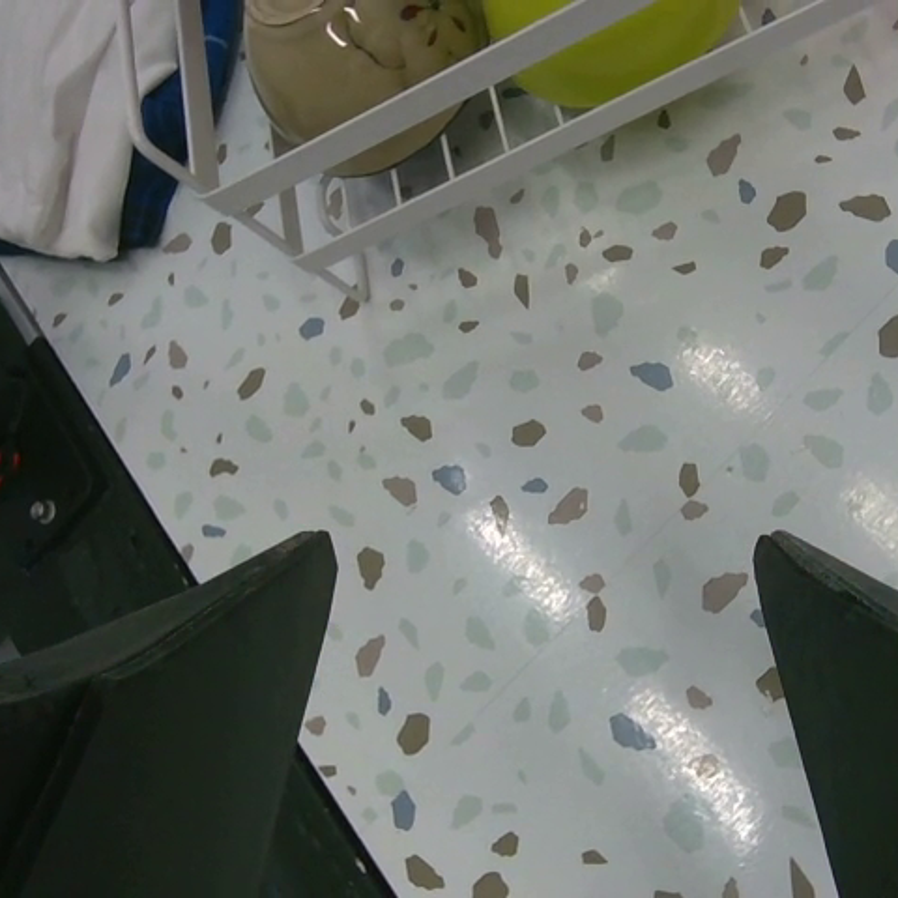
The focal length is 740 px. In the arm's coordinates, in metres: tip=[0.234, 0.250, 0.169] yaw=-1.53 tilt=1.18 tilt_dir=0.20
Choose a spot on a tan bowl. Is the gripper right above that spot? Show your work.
Tan bowl: pixel (328, 60)
Spot straight below the gripper: (688, 604)
Error right in the image ≈ -0.111 m
Error up in the image ≈ 0.208 m
Image right, in the arm's axes = (cos(yaw), sin(yaw)) = (cos(-1.53), sin(-1.53)) = (0.041, -0.999)
Image up, in the arm's axes = (-sin(yaw), cos(yaw)) = (0.999, 0.041)
Move = error right × image right + error up × image up = -0.111 × (0.041, -0.999) + 0.208 × (0.999, 0.041) = (0.203, 0.119) m
Target = tip + move = (0.234, 0.250) + (0.203, 0.119) = (0.437, 0.369) m
Distance to move = √(0.203² + 0.119²) = 0.235 m
Lined up (within 0.02 m)? 0.235 ≥ 0.02, so no
